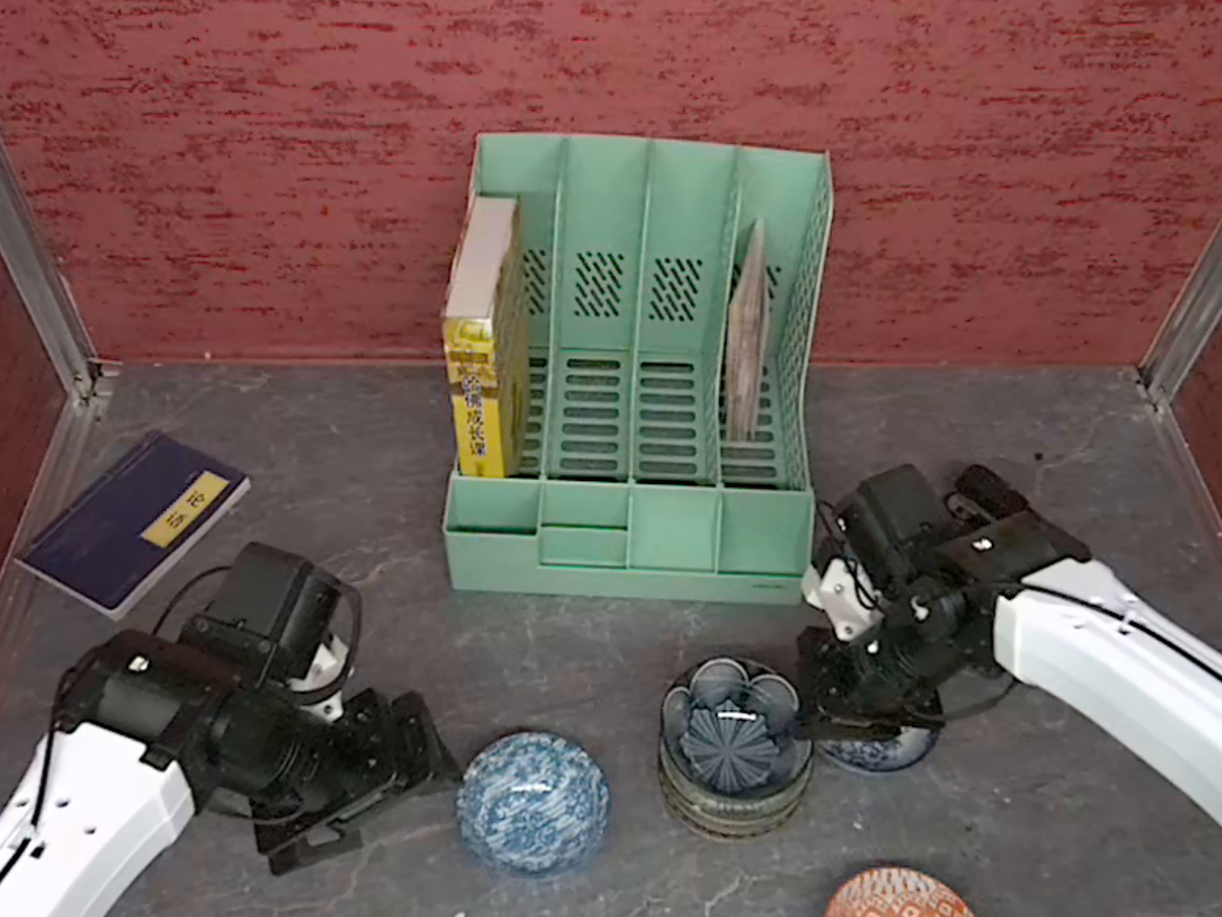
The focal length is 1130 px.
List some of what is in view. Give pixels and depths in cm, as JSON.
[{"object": "pink thin book", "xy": [748, 304], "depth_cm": 102.8}, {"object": "yellow book", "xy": [484, 308], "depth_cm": 90.6}, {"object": "navy blue notebook", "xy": [124, 525], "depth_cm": 109.2}, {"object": "green desk file organizer", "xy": [671, 289], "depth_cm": 118.2}]
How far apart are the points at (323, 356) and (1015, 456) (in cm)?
74.4
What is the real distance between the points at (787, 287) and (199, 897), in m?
0.777
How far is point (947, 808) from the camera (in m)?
0.925
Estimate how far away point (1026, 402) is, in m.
1.216
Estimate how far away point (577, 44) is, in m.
0.976
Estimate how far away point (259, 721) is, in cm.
56.9
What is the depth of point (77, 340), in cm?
122.6
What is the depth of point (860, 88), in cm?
100.5
